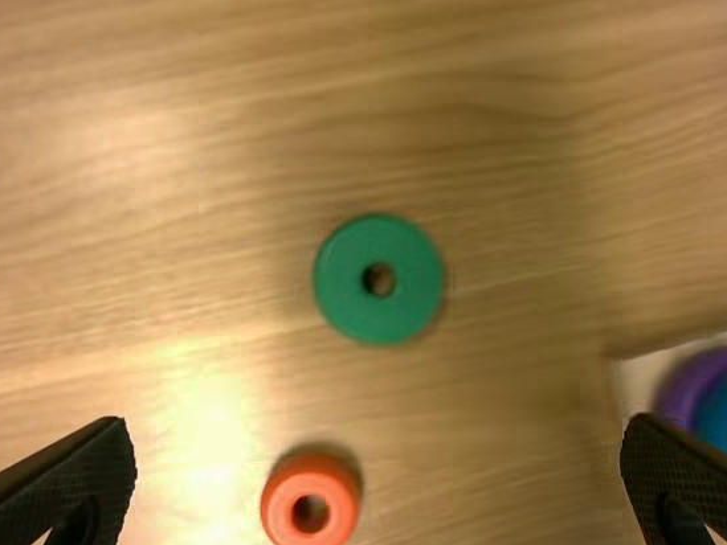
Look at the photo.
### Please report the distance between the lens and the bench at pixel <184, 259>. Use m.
0.235 meters

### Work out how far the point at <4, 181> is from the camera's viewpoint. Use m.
0.228 meters

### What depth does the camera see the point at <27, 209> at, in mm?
229 millimeters

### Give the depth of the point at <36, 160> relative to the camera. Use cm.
22.9 centimeters

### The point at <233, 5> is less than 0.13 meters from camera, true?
Nope

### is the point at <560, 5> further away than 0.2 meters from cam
Yep

